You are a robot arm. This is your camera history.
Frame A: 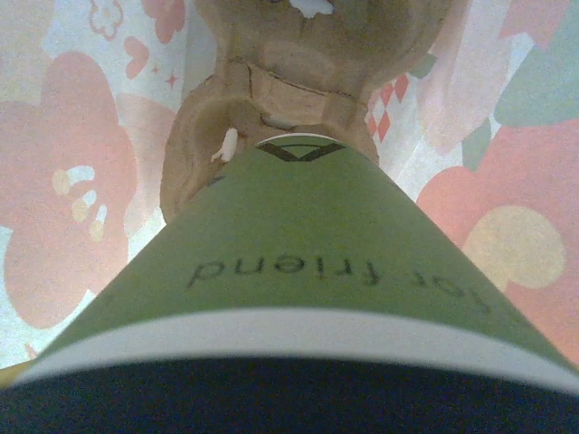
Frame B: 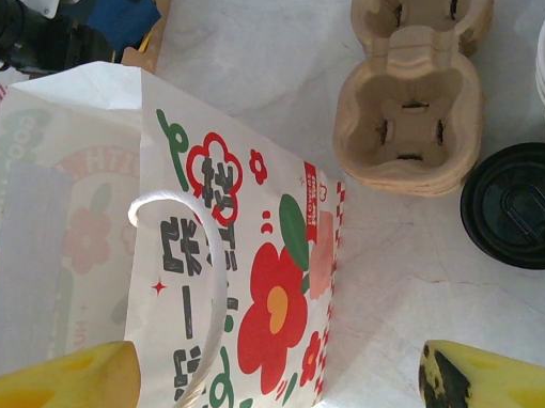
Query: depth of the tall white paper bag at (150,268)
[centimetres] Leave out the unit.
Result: 17.5
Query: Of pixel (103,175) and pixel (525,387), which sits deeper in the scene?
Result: pixel (103,175)
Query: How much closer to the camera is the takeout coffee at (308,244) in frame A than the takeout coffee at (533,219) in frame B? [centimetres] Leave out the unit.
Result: 24.3
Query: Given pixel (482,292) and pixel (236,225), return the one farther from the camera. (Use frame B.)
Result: pixel (482,292)
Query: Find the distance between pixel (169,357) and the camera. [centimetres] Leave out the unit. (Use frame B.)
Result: 18.8
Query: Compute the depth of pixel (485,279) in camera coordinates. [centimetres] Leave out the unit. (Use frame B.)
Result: 34.1
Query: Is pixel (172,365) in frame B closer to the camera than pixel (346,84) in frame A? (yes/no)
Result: no
